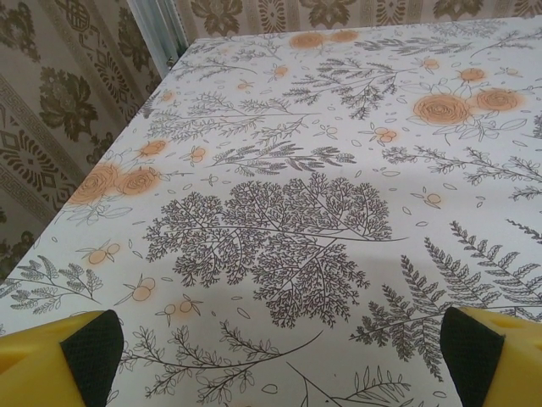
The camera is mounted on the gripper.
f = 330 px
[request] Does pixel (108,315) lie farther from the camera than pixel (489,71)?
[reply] no
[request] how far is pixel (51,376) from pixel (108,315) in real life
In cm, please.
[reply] 2.2 cm
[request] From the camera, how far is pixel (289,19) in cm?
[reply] 40.2 cm
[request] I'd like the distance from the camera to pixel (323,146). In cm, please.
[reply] 24.7 cm
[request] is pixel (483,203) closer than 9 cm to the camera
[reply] no
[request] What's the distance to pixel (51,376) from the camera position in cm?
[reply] 6.8 cm
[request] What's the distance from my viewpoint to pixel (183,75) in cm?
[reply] 36.2 cm
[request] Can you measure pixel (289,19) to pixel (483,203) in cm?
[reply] 32.6 cm
